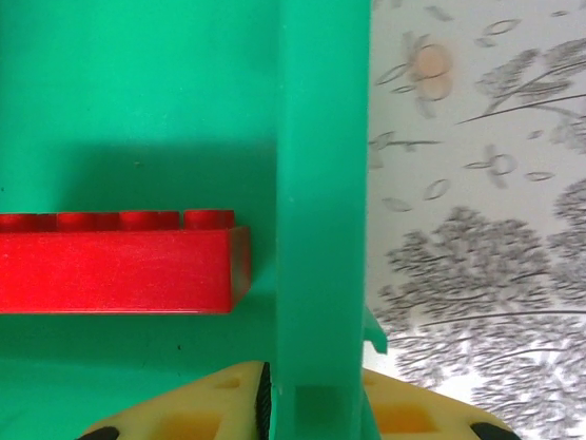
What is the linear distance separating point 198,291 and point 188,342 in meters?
0.040

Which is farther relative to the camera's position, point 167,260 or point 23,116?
point 23,116

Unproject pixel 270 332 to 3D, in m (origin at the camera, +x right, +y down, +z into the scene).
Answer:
(-0.007, 0.034, 0.124)

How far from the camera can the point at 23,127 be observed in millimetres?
126

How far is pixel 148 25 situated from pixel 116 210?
0.186 ft

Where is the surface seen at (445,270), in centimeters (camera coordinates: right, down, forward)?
(4.5, 1.5, 12.2)

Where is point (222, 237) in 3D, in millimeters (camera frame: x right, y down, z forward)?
(-16, 4, 93)

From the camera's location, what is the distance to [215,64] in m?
0.122

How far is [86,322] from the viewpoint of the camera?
0.126 metres

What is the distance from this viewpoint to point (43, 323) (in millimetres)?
128

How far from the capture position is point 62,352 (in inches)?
5.00

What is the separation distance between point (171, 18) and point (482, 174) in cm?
10.3

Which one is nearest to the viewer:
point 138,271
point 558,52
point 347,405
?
point 347,405

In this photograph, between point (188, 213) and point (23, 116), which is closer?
point (188, 213)

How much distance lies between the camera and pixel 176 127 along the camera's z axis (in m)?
0.123

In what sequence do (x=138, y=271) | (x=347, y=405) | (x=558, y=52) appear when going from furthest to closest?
(x=558, y=52) → (x=138, y=271) → (x=347, y=405)

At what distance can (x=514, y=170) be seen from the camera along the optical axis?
0.120 m

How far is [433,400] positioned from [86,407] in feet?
0.314

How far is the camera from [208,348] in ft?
0.410

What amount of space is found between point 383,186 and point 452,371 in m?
0.059

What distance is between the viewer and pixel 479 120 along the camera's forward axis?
0.395ft

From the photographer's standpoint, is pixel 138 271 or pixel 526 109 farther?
pixel 526 109

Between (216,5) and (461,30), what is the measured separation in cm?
7.2
